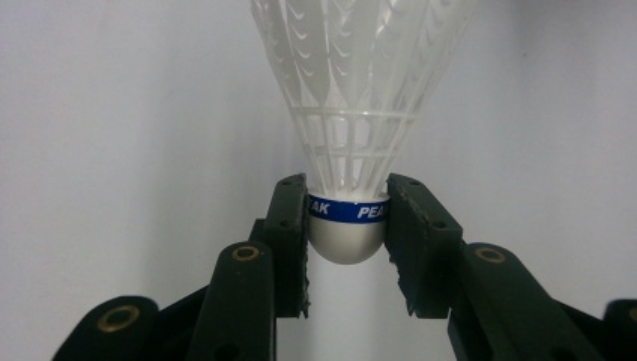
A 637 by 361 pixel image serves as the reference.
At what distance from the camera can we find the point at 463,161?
7.52 inches

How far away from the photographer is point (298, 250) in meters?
0.076

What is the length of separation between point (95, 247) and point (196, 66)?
13.4cm

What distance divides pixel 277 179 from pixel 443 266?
0.141 meters

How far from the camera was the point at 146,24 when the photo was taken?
0.232m

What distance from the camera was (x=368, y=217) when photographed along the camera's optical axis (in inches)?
3.26

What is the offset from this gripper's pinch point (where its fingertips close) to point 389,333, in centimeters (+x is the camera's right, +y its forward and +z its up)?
(3.0, 6.6, -7.7)

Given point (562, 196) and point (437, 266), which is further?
point (562, 196)

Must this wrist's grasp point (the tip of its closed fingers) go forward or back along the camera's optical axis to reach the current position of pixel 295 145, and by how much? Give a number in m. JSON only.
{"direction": "forward", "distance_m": 0.090}

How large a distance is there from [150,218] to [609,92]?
0.287 meters

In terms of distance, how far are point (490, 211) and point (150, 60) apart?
0.241m

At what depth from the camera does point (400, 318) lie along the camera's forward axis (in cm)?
18.0

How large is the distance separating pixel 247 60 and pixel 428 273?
0.191 metres

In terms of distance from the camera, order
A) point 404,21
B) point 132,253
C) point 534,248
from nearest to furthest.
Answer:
1. point 404,21
2. point 534,248
3. point 132,253

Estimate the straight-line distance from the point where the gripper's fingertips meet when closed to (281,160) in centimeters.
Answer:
9.7

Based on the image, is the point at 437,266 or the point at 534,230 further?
the point at 534,230

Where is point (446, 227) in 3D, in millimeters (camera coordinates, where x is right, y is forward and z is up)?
(28, 72, -10)

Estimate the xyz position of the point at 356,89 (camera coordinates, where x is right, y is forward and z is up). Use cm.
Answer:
(0.8, 7.0, 2.0)

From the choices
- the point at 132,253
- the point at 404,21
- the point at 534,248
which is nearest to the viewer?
the point at 404,21

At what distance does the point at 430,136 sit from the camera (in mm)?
196

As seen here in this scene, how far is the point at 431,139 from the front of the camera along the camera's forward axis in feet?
0.641

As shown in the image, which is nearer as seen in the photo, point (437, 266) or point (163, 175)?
point (437, 266)

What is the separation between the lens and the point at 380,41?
0.065m

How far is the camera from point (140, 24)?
0.762 feet

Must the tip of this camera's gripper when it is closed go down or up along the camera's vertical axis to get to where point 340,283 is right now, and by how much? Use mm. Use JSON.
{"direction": "down", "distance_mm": 51}

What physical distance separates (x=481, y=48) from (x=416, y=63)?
6.49 inches

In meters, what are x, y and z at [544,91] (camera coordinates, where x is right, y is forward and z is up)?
(0.135, 0.193, 0.054)
